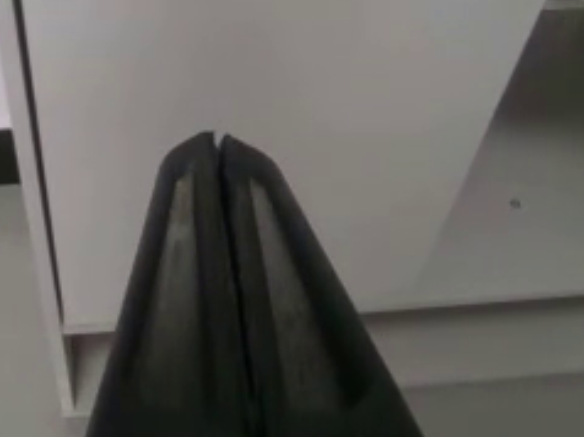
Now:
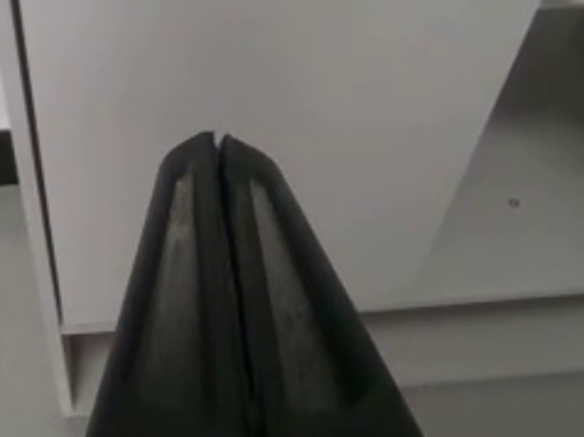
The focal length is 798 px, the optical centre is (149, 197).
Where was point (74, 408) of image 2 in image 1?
[75, 408]
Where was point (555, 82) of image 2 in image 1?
[558, 82]
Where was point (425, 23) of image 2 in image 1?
[430, 24]
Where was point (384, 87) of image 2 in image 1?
[387, 88]
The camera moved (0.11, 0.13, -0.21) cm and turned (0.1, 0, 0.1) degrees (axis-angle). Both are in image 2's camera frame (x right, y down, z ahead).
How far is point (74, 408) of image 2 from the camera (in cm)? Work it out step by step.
Same point in image 1: (75, 408)
Lens distortion: small
With the camera's turn undone = (75, 408) rotated by (-0.1, 0, -0.1) degrees = (75, 410)
Shift in y = 410 - 408 = 2 px, too small to triangulate
Depth ≈ 58.1 cm
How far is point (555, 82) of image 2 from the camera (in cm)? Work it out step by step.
Same point in image 1: (558, 82)
Lens distortion: small
With the camera's turn undone = (558, 82) rotated by (-0.1, 0, -0.1) degrees = (558, 83)
Shift in x = 558 - 555 = 3 px, too small to triangulate
Depth ≈ 62.6 cm
